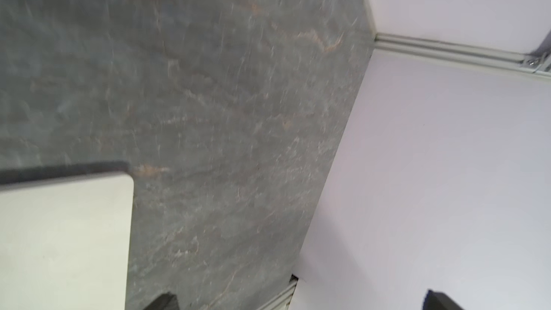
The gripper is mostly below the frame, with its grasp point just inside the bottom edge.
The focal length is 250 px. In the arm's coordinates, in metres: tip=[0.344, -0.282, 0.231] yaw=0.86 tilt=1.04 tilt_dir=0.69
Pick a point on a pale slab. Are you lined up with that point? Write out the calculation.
Pale slab: at (31, 255)
Spot straight below the gripper: (51, 149)
Gap right in the picture ≈ -0.043 m
Gap up in the picture ≈ -0.061 m
Picture right, in the arm's axes = (cos(yaw), sin(yaw)) = (cos(0.86), sin(0.86)) = (0.652, 0.758)
Picture up, in the arm's axes = (-sin(yaw), cos(yaw)) = (-0.758, 0.652)
Move = gap right × picture right + gap up × picture up = -0.043 × (0.652, 0.758) + (-0.061) × (-0.758, 0.652) = (0.018, -0.072) m
Goal = tip + move = (0.344, -0.282) + (0.018, -0.072) = (0.362, -0.354) m
Distance to move = √(0.018² + (-0.072)²) = 0.074 m
Lined up (within 0.02 m)? 0.074 ≥ 0.02, so no
